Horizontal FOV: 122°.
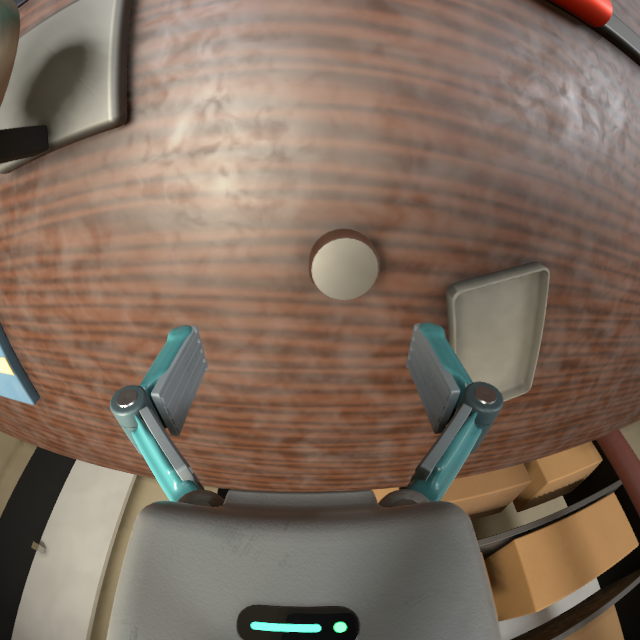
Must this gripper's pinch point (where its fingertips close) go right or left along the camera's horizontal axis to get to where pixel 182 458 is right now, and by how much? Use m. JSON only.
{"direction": "left", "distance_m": 0.032}

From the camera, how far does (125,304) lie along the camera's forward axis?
0.322m

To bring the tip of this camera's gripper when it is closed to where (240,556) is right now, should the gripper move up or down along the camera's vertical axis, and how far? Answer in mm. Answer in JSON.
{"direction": "down", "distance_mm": 29}

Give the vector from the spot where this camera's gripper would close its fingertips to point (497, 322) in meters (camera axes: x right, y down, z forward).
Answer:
(0.237, -0.008, 0.209)

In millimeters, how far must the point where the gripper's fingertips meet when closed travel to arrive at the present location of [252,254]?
190

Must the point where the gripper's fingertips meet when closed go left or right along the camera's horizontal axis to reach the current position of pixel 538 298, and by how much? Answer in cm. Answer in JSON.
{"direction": "right", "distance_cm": 29.1}

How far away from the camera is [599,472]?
94.3 cm

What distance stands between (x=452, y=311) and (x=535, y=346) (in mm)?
172

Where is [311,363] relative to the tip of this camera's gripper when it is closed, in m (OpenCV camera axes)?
(-0.004, 0.043, 0.238)

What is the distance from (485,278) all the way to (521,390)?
0.229 metres

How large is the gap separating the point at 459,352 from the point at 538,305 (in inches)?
5.04

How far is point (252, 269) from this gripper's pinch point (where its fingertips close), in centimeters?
19.3

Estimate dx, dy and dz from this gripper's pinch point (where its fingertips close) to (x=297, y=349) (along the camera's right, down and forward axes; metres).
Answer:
(-0.021, 0.024, 0.226)

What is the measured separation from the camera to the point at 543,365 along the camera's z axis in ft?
1.299

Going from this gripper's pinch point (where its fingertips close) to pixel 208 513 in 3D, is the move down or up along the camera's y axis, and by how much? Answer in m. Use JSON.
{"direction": "down", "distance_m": 0.026}

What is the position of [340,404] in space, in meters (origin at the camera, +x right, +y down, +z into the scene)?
(0.029, 0.119, 0.414)

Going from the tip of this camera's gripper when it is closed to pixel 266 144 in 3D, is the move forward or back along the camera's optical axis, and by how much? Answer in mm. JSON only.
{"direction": "forward", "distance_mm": 105}

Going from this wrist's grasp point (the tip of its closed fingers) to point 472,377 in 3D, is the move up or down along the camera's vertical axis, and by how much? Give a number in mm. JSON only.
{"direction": "down", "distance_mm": 72}

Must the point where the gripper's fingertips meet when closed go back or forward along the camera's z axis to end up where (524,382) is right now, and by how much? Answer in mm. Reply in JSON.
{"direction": "forward", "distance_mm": 266}

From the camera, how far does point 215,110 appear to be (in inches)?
8.64
